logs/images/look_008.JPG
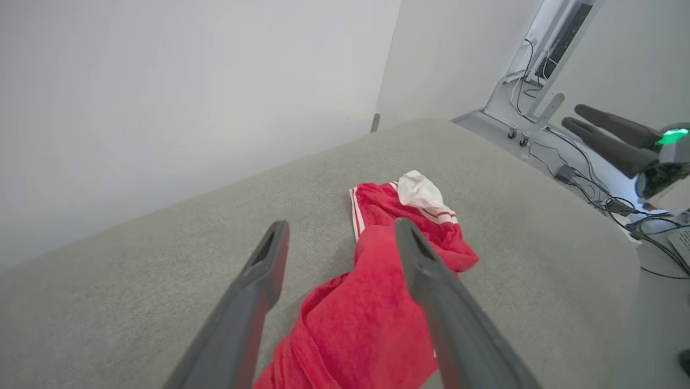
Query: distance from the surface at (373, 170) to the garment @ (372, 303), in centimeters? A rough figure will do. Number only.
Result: 24
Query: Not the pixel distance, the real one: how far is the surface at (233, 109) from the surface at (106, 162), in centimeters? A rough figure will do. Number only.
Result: 20
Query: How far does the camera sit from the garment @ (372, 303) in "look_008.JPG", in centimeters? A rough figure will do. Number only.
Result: 22
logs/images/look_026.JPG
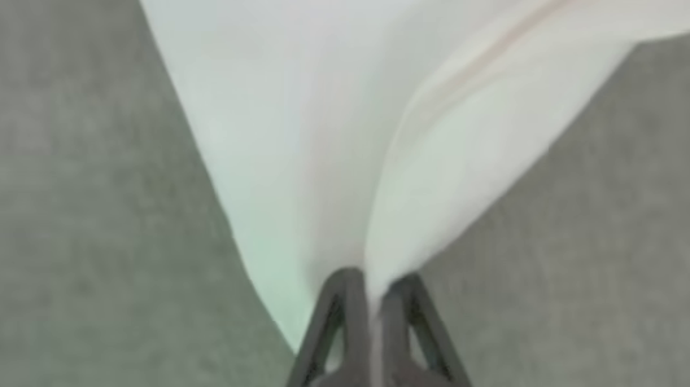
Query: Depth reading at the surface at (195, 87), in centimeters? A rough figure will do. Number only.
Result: 12
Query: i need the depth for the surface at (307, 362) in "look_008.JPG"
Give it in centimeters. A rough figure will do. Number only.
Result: 20
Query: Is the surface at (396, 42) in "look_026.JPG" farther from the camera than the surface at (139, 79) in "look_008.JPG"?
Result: No
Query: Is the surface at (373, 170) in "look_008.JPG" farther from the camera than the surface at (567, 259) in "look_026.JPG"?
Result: Yes
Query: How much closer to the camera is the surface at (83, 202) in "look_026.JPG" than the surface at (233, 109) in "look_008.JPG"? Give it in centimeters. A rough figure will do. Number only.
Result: 33
